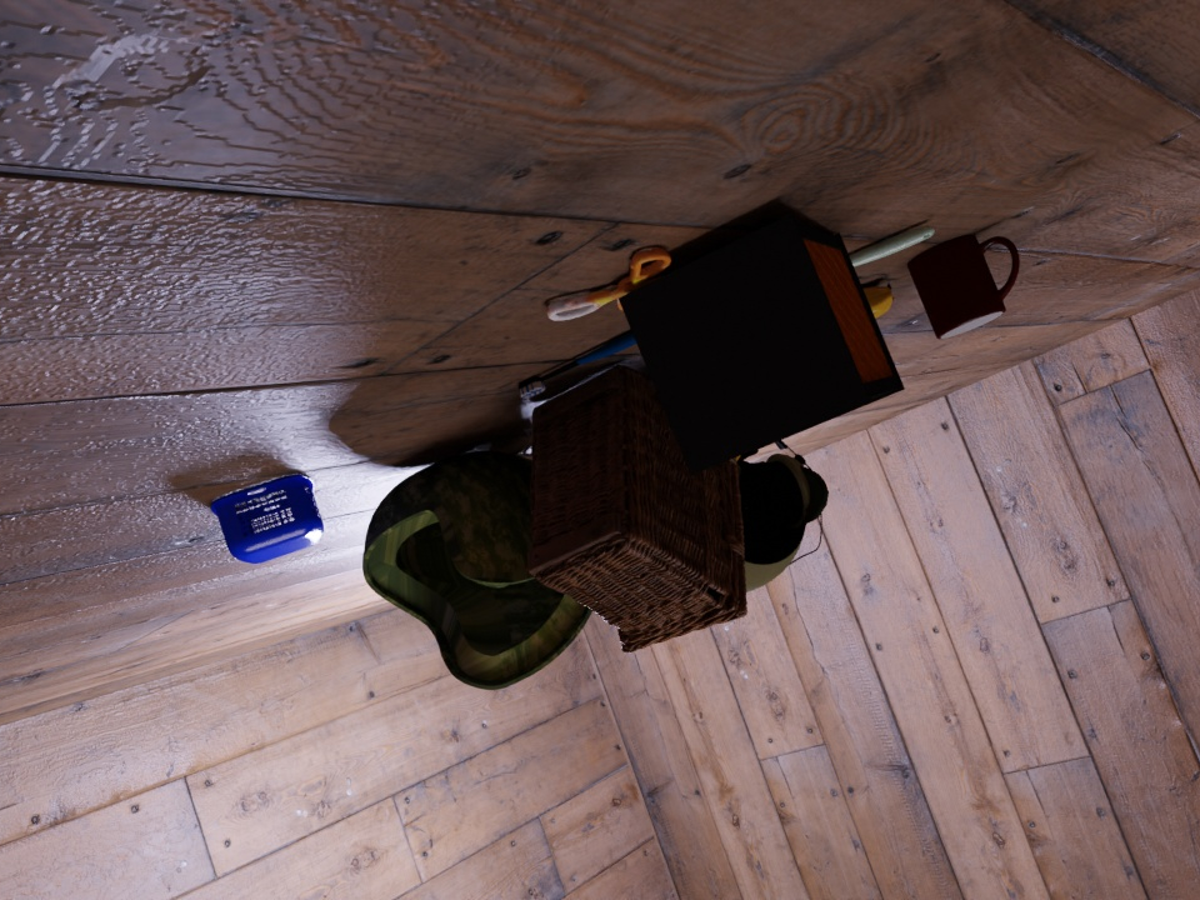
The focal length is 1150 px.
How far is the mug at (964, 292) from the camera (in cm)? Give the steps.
Opposite edges: (918, 296), (1020, 254)
Physical size: about 11.0 cm
Apparent size = sqrt((1020 - 918)^2 + (296 - 254)^2) = 110 px
Distance = focal length * physical size / apparent size = 1150 * 11.0 / 110 = 115.0 cm
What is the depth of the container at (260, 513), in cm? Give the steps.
Opposite edges: (223, 534), (317, 504)
Physical size: about 9.6 cm
Apparent size = sqrt((317 - 223)^2 + (534 - 504)^2) = 99 px
Distance = focal length * physical size / apparent size = 1150 * 9.6 / 99 = 111.5 cm
